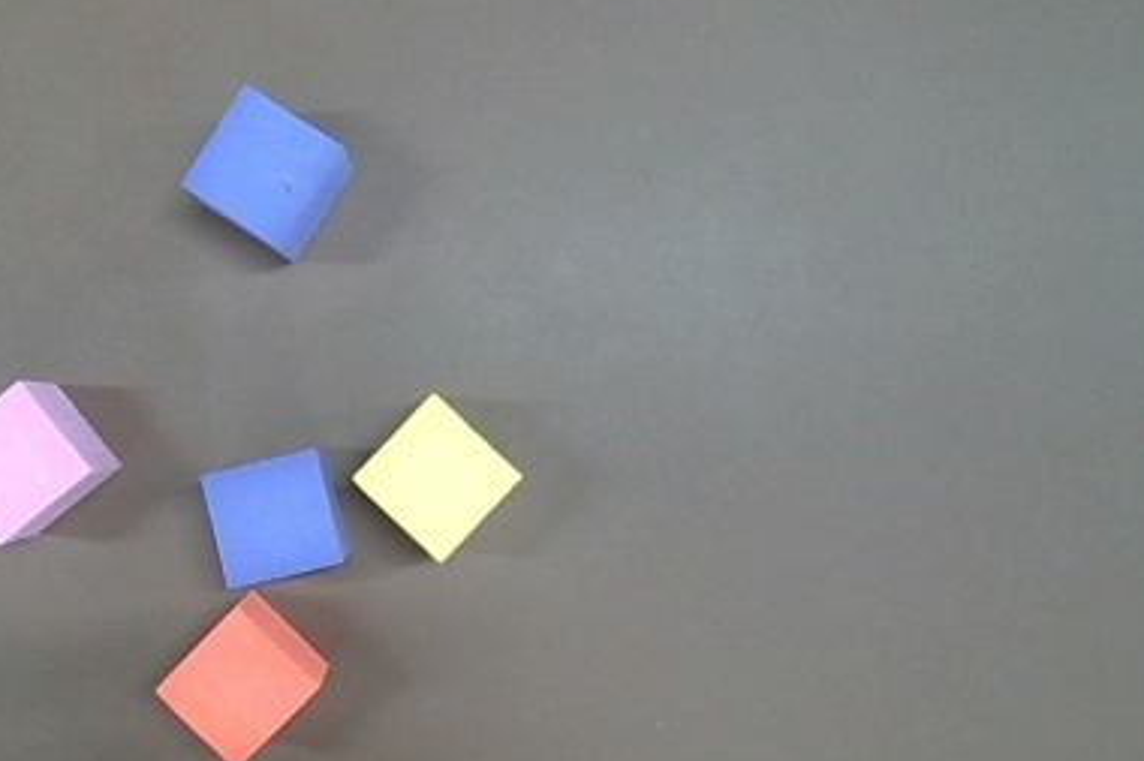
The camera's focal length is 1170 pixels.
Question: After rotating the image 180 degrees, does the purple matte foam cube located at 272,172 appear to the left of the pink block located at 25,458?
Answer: yes

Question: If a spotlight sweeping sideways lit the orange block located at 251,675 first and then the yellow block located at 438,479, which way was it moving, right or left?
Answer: right

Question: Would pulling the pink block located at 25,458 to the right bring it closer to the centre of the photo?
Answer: yes

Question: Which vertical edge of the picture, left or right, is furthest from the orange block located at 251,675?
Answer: right

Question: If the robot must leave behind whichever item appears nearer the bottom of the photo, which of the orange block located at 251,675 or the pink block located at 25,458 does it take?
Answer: the pink block

